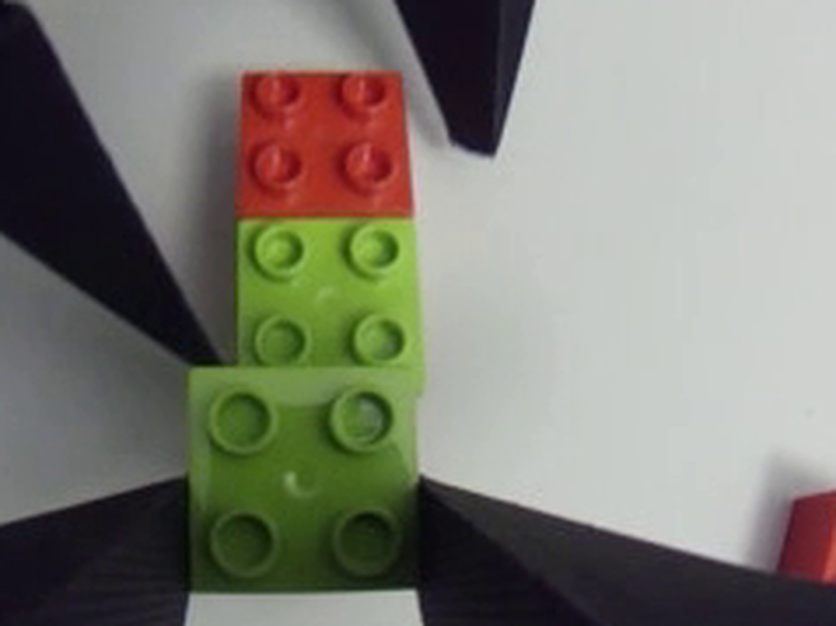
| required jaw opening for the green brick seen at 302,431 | 3.0 cm |
